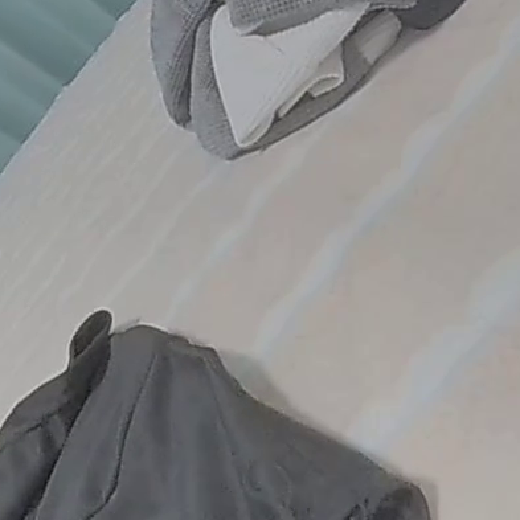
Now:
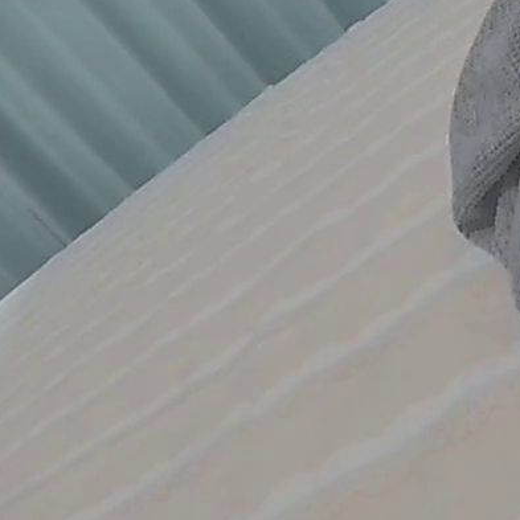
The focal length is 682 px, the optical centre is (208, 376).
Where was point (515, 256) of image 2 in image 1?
[196, 119]
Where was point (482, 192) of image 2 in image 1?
[178, 91]
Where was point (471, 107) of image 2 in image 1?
[157, 39]
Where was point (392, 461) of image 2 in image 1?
[151, 262]
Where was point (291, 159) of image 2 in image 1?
[83, 132]
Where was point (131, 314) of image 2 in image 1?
out of view
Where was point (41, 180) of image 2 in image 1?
out of view
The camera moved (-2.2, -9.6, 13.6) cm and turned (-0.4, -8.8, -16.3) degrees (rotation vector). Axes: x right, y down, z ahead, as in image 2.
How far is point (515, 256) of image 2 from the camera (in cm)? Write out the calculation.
In image 1: (196, 119)
Lens distortion: too large to triangulate
Depth ≈ 24.2 cm
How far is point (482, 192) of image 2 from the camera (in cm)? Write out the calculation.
In image 1: (178, 91)
Lens distortion: too large to triangulate
Depth ≈ 27.8 cm
